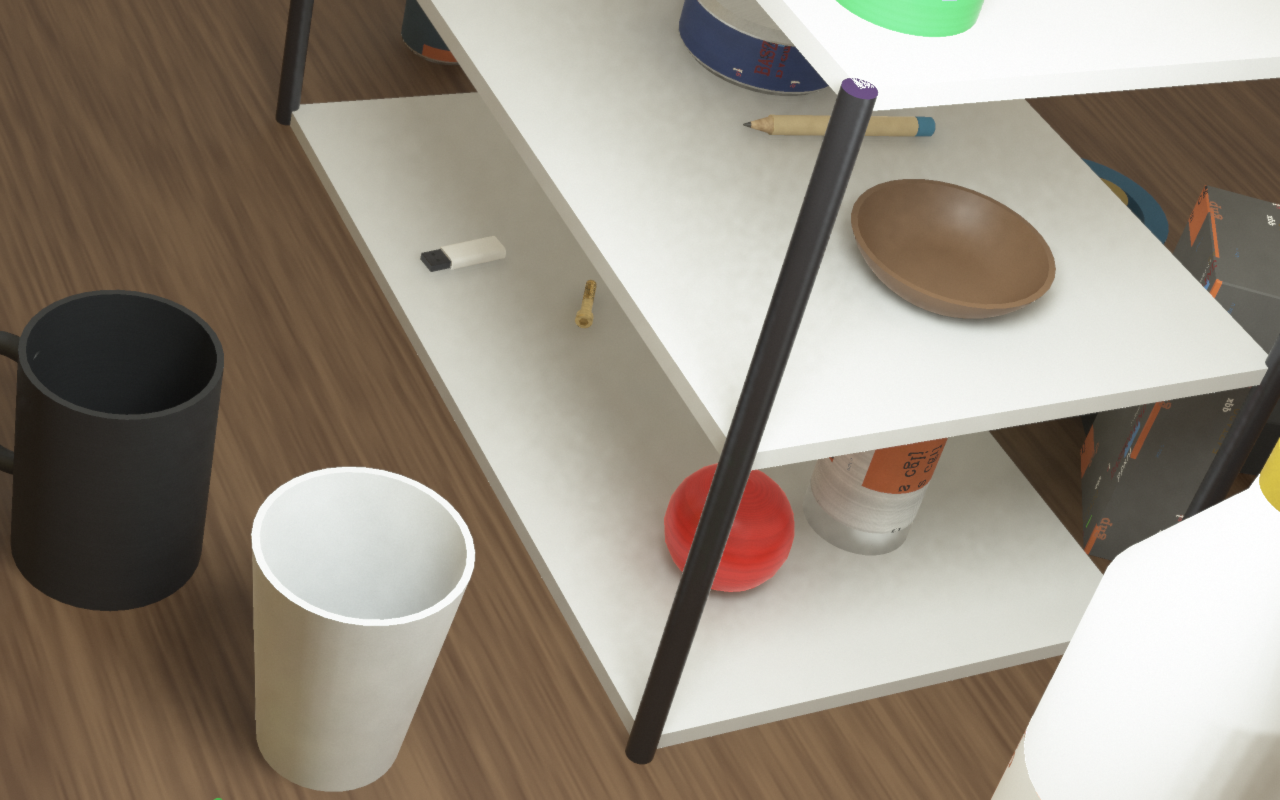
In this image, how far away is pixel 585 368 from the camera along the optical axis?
3.607 feet

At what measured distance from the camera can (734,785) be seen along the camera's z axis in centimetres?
92.0

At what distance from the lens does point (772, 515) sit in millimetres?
967

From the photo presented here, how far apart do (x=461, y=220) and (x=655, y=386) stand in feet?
0.520

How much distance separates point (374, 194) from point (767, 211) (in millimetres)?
309

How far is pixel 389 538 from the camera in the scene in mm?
868

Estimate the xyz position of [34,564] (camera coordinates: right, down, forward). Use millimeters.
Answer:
(-259, 70, 911)

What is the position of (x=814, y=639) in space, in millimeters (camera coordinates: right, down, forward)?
(81, 111, 985)

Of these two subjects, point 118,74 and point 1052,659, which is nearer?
point 1052,659

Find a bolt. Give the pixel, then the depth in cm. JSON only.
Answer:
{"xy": [586, 306], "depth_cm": 112.7}

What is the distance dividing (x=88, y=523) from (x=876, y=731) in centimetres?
35.9

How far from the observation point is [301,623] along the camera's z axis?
0.797 metres

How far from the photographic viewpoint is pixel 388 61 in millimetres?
1298

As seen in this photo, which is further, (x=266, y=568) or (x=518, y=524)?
(x=518, y=524)

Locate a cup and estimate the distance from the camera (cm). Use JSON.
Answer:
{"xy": [339, 665], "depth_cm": 80.8}

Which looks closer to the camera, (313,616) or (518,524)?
(313,616)

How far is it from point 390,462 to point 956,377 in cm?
29.4

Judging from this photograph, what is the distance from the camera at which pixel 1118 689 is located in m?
0.695

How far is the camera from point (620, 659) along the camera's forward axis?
949mm
